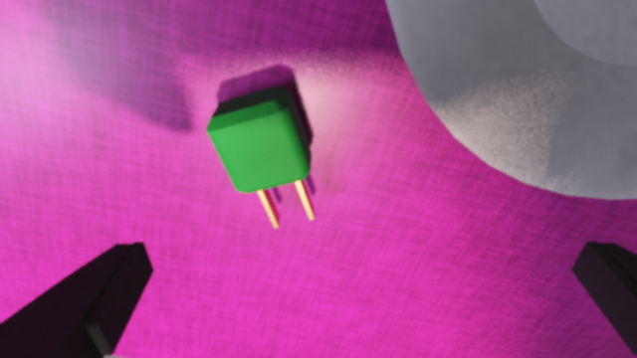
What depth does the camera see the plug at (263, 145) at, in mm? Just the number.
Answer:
103
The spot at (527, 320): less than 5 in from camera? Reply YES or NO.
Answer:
NO
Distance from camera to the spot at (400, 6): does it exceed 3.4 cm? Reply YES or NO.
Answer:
YES
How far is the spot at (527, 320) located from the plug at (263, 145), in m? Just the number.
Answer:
0.156
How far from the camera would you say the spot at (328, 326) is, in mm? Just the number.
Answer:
176
